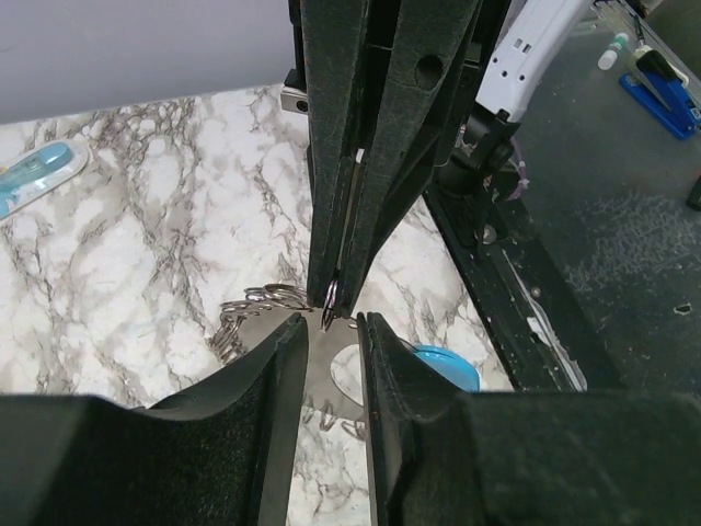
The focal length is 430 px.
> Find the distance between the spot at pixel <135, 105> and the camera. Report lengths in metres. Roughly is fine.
0.62 m or so.
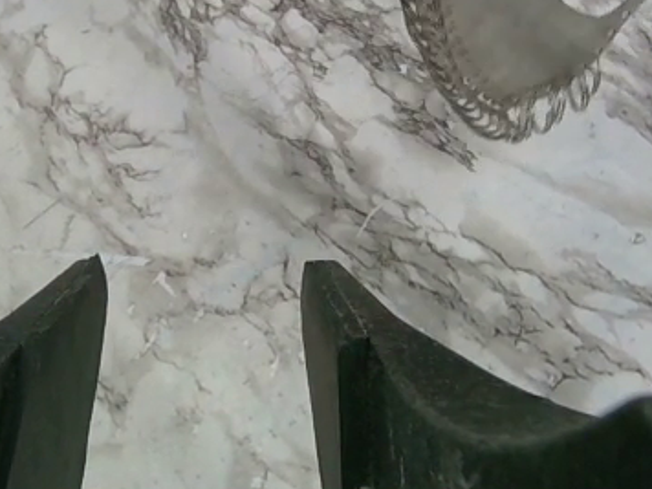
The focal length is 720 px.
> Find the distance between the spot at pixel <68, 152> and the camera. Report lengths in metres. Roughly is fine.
0.48 m or so.
